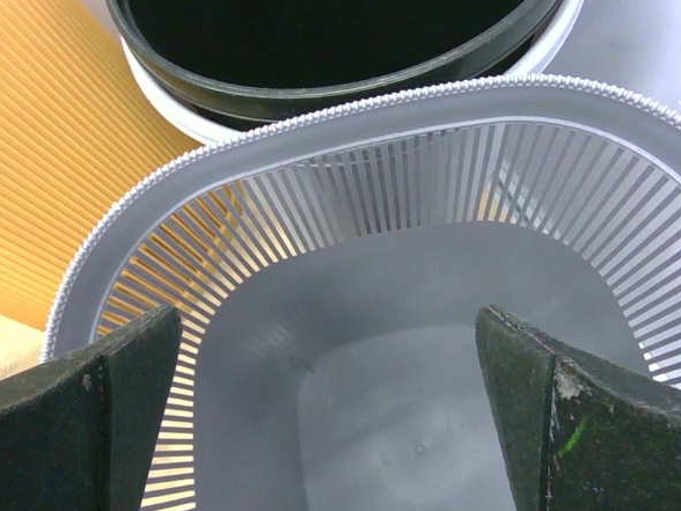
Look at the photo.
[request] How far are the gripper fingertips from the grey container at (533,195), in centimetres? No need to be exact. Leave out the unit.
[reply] 13
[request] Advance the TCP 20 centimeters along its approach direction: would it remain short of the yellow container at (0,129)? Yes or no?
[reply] No.
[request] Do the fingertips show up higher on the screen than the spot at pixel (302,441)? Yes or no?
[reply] Yes.
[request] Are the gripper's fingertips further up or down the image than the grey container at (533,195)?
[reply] Down.
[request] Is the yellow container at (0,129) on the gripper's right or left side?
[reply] left
